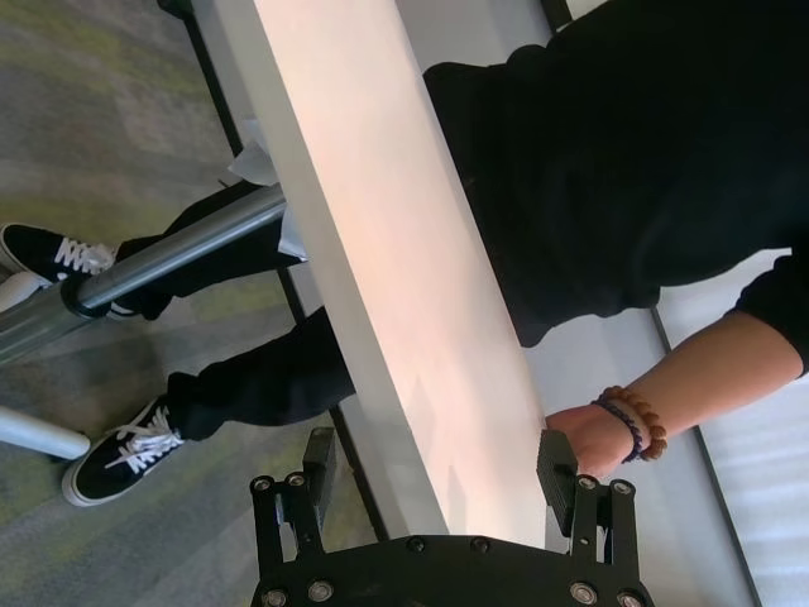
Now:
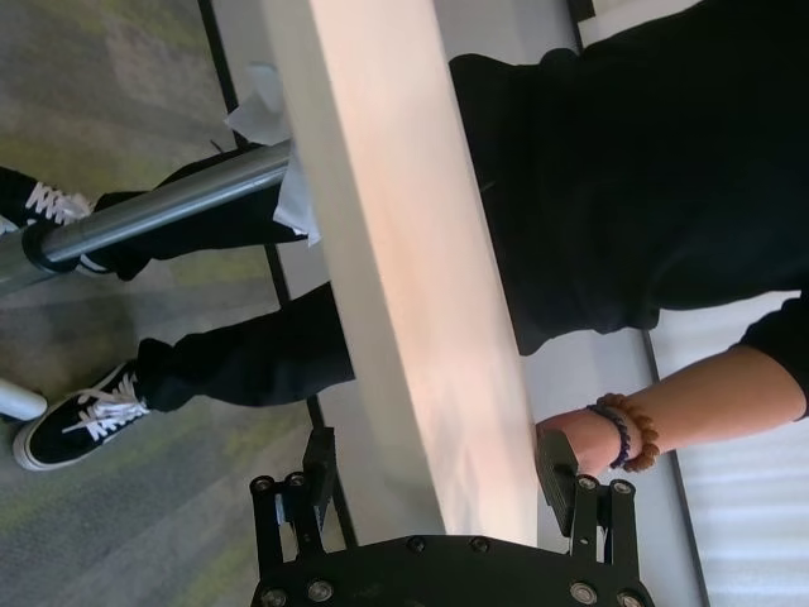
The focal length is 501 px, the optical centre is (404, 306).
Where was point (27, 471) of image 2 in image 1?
[76, 507]
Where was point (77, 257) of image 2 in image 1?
[109, 302]
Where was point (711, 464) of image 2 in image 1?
[740, 444]
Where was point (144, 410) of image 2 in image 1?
[179, 440]
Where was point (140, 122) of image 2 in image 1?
[152, 170]
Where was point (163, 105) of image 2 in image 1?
[171, 152]
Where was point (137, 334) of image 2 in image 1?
[165, 370]
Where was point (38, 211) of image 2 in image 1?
[66, 265]
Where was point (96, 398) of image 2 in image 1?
[133, 433]
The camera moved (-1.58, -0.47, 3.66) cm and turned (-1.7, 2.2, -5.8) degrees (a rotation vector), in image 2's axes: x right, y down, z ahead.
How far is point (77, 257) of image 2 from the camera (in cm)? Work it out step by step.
Match in image 1: (109, 302)
Lens distortion: small
With the camera's turn undone = (109, 302) rotated by (1.7, -2.2, 5.8) degrees = (85, 255)
Disparity in x = 85 − 77 = 8 px, too small to triangulate
Depth ≈ 44.5 cm
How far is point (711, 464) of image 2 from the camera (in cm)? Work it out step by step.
Match in image 1: (740, 444)
Lens distortion: small
With the camera's turn undone = (740, 444) rotated by (1.7, -2.2, 5.8) degrees = (696, 456)
Disparity in x = 696 − 711 = -15 px
Pixels from centre = 696 − 404 = 292 px
Depth = (focal length × move right − pixels from centre × move ahead) / disparity = (501 × (-1.58) − 292 × 3.66) / (-15) = (-791.58 − 1068.72) / (-15) = -1860.3 / (-15) = 124.0 cm
